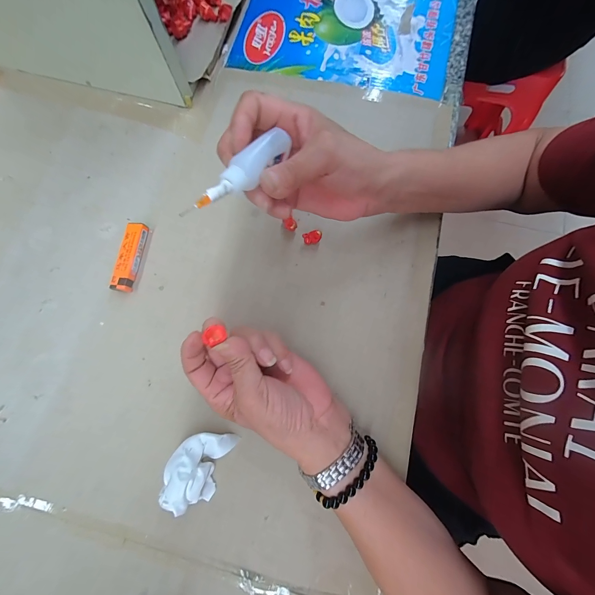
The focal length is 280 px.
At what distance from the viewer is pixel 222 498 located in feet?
0.851

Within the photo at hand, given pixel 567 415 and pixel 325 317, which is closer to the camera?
pixel 567 415

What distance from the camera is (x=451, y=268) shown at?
0.442 m

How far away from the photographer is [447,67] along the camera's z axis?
1.269 feet

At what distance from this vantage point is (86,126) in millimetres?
369

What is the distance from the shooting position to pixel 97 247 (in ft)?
1.097

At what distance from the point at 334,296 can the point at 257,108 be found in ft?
0.603

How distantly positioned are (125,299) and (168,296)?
4.9 centimetres

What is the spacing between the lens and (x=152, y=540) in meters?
0.256

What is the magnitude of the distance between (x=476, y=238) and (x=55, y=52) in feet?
2.277

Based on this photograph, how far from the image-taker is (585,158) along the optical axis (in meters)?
0.228

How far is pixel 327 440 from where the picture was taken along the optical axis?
0.219 meters

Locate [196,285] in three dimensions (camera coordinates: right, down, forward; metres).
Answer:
(-0.113, -0.013, 0.312)

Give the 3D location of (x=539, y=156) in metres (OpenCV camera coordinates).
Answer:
(0.241, -0.140, 0.277)

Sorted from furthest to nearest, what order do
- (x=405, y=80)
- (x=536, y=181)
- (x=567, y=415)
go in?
(x=405, y=80), (x=536, y=181), (x=567, y=415)

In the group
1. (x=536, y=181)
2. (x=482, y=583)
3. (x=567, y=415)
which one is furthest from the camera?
(x=536, y=181)

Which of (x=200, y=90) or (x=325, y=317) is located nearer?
(x=325, y=317)

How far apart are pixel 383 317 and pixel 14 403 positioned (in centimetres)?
40.0

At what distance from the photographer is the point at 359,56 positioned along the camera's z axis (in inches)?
15.07

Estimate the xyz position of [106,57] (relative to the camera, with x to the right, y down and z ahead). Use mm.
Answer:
(-264, -332, 385)

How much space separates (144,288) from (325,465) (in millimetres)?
260

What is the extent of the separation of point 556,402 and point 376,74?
0.422 meters

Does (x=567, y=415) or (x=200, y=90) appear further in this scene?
(x=200, y=90)
